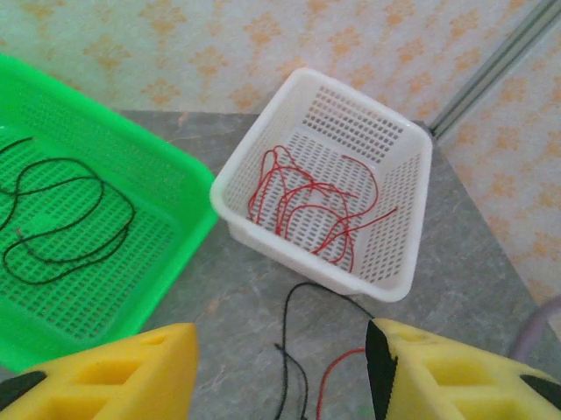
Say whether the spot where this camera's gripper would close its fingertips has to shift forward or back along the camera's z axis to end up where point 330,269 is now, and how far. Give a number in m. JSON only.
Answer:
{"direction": "forward", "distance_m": 0.294}

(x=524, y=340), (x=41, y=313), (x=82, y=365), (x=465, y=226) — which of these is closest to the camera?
(x=82, y=365)

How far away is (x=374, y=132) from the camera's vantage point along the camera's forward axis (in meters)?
0.616

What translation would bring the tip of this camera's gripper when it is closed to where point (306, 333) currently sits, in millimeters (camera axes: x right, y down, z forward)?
(38, 126, 355)

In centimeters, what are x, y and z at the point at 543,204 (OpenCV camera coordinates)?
(50.1, -1.2, 64.1)

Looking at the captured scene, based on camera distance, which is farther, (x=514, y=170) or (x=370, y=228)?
(x=514, y=170)

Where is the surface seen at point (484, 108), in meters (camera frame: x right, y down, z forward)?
(0.446, -0.221, 0.732)

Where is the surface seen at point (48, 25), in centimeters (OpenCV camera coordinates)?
(-28.4, -23.1, 42.6)

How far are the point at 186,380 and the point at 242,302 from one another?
367 mm

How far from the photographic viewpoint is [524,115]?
0.659m

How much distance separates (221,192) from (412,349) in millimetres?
344

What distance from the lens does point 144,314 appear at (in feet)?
1.018

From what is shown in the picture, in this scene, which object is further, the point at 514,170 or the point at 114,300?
the point at 514,170

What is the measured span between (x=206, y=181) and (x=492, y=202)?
0.632m

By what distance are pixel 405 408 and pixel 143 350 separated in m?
0.055

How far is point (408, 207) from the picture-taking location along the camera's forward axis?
0.502 meters

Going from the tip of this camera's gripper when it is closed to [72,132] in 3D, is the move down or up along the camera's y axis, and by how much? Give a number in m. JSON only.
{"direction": "up", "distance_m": 0.137}

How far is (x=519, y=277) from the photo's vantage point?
0.623m

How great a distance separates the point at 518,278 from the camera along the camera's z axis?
62.2 cm

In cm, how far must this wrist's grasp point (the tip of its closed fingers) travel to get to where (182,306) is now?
35.7

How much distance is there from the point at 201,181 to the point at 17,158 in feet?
0.837

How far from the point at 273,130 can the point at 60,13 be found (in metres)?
0.307

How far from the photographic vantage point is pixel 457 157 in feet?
2.633

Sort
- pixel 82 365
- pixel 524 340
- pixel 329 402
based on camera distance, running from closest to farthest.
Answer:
pixel 82 365, pixel 329 402, pixel 524 340

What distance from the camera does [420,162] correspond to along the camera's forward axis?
0.554m

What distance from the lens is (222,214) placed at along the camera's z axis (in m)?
0.385

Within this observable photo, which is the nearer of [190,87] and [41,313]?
[41,313]
